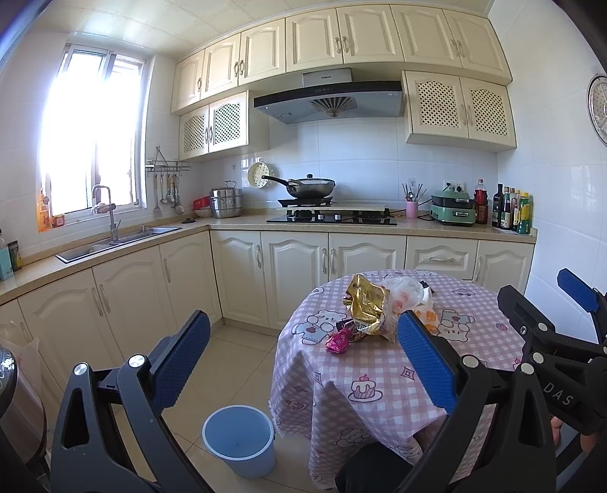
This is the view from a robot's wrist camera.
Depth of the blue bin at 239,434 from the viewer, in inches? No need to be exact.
27
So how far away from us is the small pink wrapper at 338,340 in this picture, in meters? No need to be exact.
0.37
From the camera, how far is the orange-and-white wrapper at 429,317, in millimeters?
403
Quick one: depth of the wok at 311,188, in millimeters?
1455
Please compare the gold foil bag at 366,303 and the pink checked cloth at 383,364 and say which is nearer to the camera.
pink checked cloth
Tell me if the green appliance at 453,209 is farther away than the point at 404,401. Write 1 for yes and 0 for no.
1
